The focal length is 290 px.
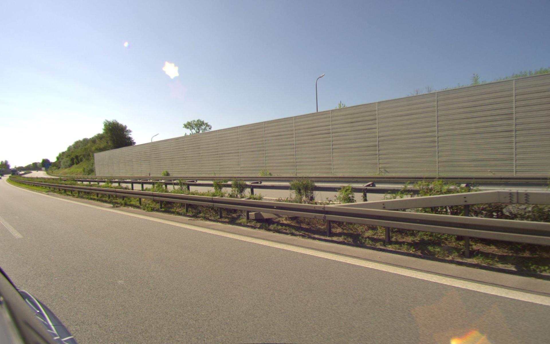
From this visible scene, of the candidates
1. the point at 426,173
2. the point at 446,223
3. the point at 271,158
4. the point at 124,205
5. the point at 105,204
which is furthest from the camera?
the point at 271,158

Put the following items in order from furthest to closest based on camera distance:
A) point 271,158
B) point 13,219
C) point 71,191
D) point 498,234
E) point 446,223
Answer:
point 271,158 → point 71,191 → point 13,219 → point 446,223 → point 498,234

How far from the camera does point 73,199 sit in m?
18.3

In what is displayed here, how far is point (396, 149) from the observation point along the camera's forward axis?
828 inches

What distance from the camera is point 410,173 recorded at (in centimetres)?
2046

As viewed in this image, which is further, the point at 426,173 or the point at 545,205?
the point at 426,173

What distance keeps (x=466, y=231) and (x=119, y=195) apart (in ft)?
45.6

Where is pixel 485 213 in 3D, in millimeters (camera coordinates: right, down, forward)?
(3632, 693, 4838)

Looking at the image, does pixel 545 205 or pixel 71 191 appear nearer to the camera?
pixel 545 205

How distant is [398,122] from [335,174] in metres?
6.48

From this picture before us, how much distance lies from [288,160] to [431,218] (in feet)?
76.0

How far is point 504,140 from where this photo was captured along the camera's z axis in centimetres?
1699

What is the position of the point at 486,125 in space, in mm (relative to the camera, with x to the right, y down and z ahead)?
(13193, -2720, 17490)

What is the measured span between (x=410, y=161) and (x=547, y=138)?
7.10 meters

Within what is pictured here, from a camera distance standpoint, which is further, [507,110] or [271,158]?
[271,158]

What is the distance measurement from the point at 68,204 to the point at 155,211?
678 centimetres

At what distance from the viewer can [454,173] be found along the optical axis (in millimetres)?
18726

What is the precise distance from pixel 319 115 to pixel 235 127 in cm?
1129

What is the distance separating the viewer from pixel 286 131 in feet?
91.3

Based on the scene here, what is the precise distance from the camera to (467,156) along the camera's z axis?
1820 cm

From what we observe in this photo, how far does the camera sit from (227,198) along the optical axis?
8.33 meters

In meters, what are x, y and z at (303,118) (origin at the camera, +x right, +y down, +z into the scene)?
(3.05, -4.70, 26.40)

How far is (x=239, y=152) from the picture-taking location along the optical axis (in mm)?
32738
